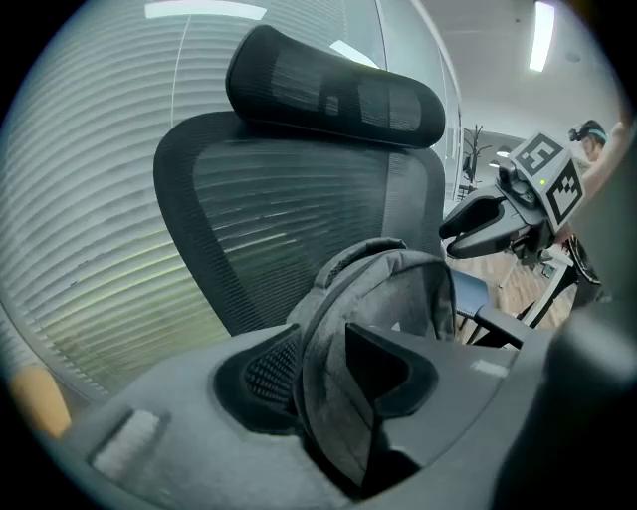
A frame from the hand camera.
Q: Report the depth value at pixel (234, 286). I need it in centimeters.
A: 17.6
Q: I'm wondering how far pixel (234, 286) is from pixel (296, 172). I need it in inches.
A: 6.9
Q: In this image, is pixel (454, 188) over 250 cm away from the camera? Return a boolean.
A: False
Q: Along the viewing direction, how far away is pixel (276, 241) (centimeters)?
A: 20.6
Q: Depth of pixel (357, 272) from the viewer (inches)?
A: 5.3
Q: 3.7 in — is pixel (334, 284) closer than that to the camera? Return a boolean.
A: False
